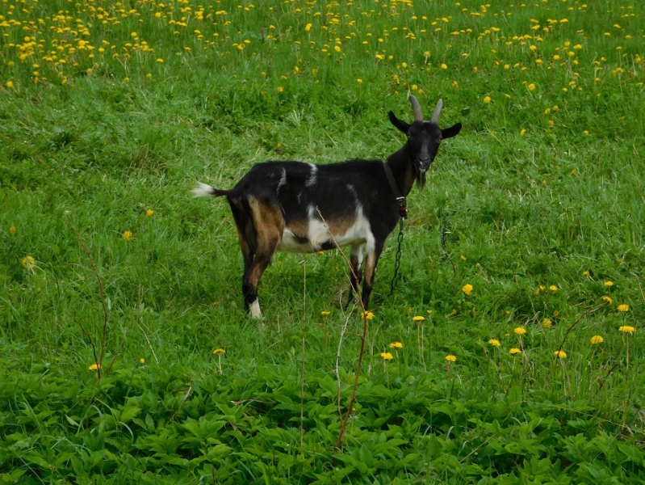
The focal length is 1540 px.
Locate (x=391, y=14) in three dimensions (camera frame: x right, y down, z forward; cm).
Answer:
(98, -322, 2184)

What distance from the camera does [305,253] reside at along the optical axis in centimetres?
1180

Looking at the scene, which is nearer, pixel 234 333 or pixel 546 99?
pixel 234 333

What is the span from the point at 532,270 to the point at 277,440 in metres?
5.88

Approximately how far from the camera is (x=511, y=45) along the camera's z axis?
19359 mm

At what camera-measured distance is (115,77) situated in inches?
700

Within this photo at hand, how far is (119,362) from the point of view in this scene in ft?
25.4

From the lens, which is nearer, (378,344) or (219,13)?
(378,344)

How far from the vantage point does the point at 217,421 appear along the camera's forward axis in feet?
21.9

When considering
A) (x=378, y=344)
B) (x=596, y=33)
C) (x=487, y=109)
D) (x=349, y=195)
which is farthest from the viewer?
(x=596, y=33)

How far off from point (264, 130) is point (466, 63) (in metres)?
3.51

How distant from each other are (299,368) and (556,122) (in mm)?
8861

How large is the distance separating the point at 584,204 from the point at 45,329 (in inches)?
225

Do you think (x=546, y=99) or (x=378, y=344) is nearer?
(x=378, y=344)

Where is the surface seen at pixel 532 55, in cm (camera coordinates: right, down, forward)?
(259, -230, 1898)

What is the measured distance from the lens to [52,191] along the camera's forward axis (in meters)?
13.7

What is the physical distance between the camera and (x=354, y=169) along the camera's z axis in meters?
11.8

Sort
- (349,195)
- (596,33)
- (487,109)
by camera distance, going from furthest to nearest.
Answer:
1. (596,33)
2. (487,109)
3. (349,195)

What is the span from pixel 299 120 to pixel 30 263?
6.06m

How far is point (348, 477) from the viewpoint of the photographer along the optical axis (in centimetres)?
623

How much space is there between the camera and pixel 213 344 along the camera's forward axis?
9.72m

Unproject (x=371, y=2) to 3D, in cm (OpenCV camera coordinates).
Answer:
(73, -357, 2294)

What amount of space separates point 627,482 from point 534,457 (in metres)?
0.39
